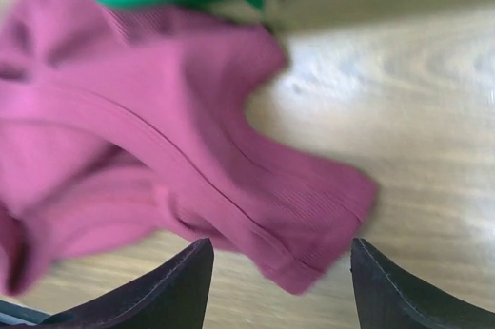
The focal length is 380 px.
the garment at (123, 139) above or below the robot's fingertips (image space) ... Above.
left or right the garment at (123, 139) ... Left.
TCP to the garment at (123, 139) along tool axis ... 52 millimetres.
